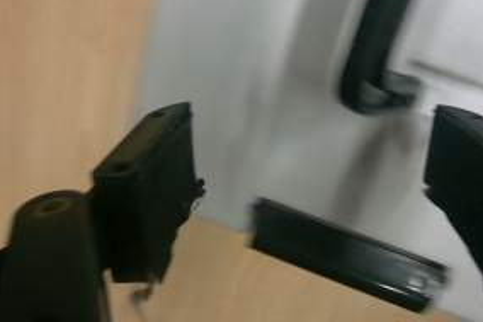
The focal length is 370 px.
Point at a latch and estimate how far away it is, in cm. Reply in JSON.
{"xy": [347, 253], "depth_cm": 12.7}
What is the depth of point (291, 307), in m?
0.312
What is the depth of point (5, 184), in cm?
32.8
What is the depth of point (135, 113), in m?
0.288
